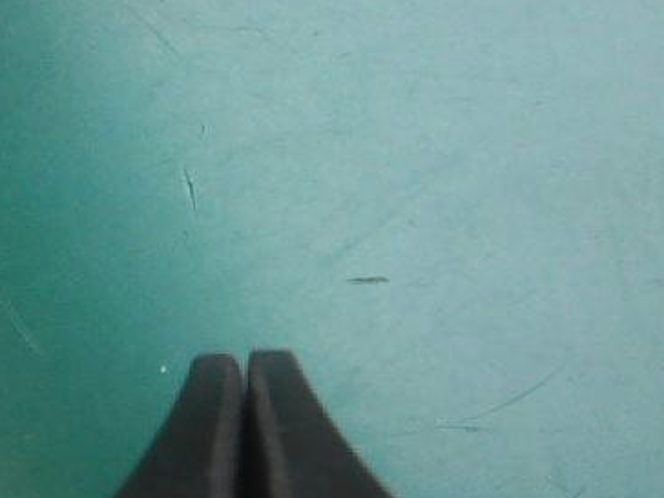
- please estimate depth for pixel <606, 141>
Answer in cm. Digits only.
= 23.2
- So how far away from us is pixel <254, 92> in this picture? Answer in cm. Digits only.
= 23.3
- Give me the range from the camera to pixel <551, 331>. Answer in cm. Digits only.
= 22.0
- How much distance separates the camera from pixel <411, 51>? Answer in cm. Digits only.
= 23.7
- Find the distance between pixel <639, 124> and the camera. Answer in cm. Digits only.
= 23.3
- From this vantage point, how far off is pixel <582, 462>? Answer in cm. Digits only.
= 21.2
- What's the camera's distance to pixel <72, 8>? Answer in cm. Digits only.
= 23.8
